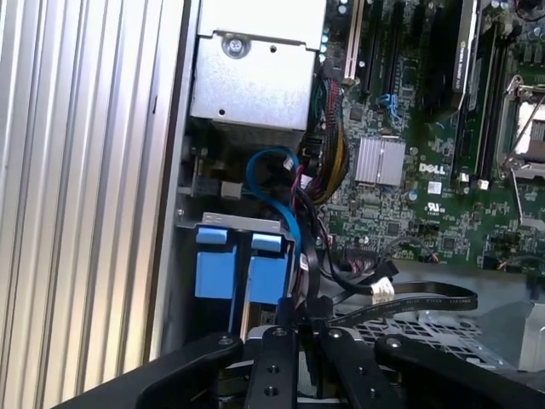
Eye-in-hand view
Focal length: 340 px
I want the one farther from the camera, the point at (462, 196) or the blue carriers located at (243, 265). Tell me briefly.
the point at (462, 196)
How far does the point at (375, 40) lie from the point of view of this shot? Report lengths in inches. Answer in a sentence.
The camera is 12.4 in from the point at (375, 40).
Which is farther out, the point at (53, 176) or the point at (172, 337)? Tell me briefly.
Farther: the point at (53, 176)
